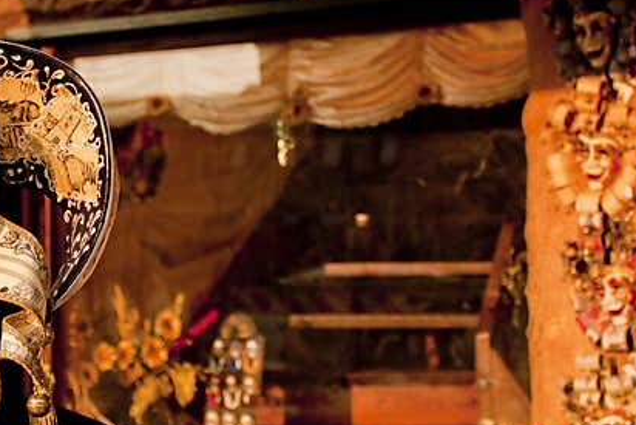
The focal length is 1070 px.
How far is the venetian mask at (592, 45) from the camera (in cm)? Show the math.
Edges: (594, 11), (594, 73)
Real span: about 20.0 cm
Apparent span = 73 - 11 = 62 px
Depth = focal length * real span / apparent span = 1070 * 20.0 / 62 = 345.2 cm
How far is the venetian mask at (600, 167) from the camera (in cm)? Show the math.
Edges: (600, 137), (600, 190)
Real span: about 17.2 cm
Apparent span = 190 - 137 = 53 px
Depth = focal length * real span / apparent span = 1070 * 17.2 / 53 = 347.2 cm
